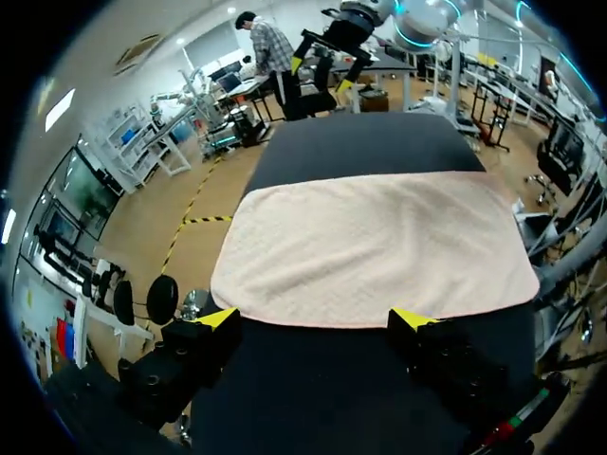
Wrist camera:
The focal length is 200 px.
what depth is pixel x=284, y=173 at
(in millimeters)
Estimated at 516mm.

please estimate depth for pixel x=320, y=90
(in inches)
Somewhere near 60.8in.

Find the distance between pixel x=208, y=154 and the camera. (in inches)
87.7in.

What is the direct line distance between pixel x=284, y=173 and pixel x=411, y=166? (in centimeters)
About 32.9cm apart.

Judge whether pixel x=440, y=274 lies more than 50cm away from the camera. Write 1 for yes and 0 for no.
0

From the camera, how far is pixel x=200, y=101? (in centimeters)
Its depth is about 180.0cm.

